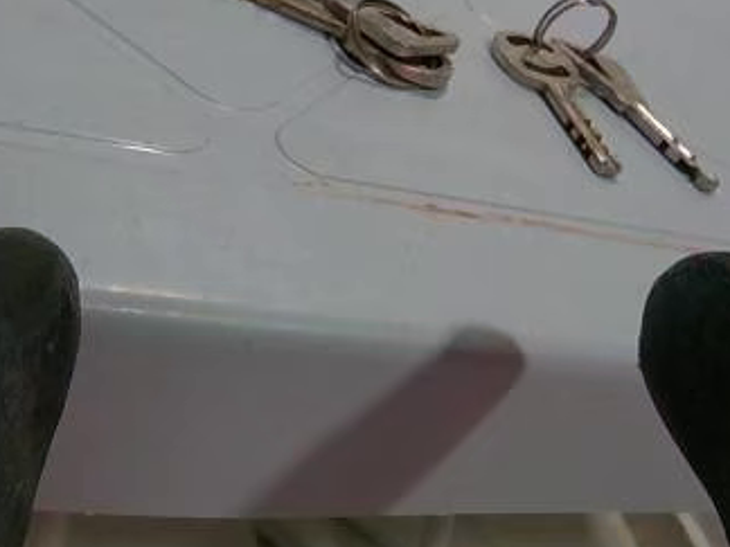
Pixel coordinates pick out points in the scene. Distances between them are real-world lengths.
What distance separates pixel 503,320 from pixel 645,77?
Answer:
About 135 mm.
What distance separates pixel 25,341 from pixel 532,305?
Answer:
About 90 mm.
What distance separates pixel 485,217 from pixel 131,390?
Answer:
About 73 mm.
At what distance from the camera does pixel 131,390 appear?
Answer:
About 123 mm.
